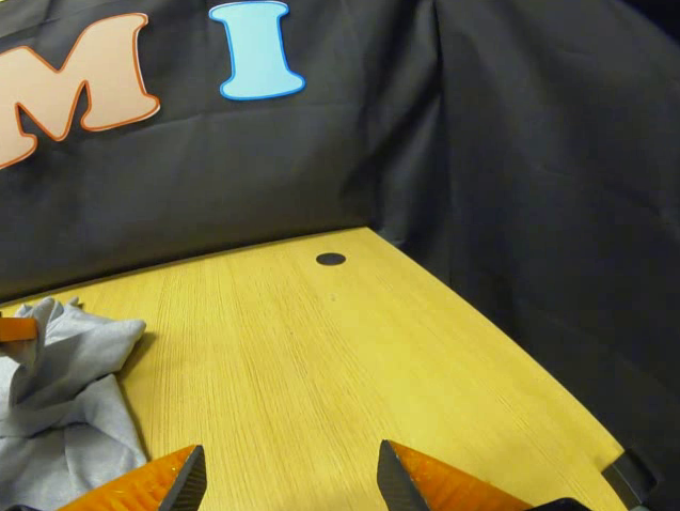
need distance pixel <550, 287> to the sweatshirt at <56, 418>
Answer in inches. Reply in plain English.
About 37.3 inches, straight-line.

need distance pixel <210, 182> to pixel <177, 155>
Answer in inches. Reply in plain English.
About 3.8 inches, straight-line.

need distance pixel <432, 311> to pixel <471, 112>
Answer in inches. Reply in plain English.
About 24.3 inches, straight-line.

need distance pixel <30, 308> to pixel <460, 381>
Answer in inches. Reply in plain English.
About 31.0 inches, straight-line.

